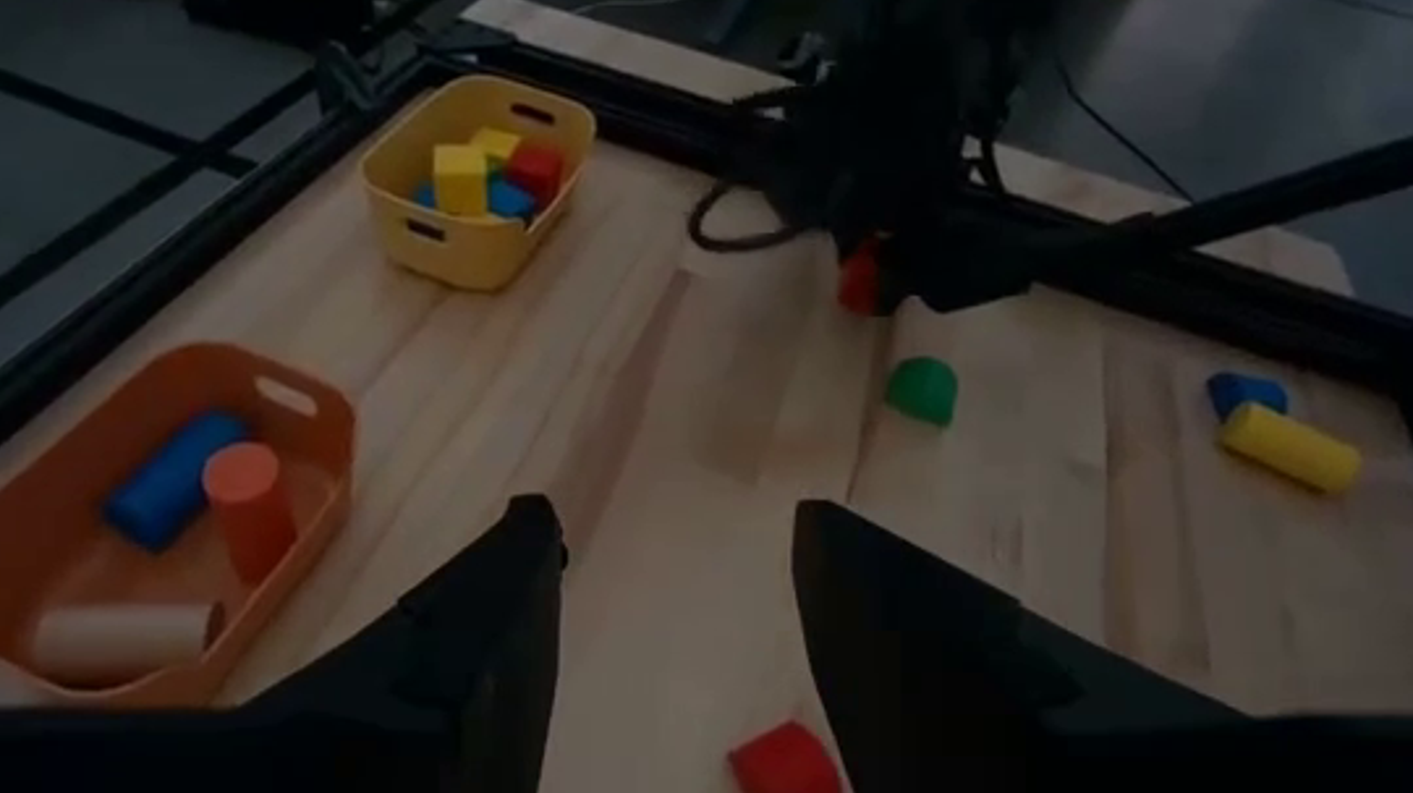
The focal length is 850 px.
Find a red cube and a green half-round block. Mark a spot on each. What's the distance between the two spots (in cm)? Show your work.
Red cube: at (535, 168), depth ≈ 55.1 cm
Green half-round block: at (924, 378), depth ≈ 48.8 cm
Offset across the image ≈ 26.9 cm
Depth offset = 55.1 - 48.8 = 6.3 cm
Straight-line distance = √(offset across the image² + depth offset²) = √(26.9² + 6.3²) = 27.6 cm
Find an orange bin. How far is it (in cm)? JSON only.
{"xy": [35, 558], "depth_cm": 33.8}
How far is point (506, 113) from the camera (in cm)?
58.1
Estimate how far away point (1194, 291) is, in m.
0.595
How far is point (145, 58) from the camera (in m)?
2.225
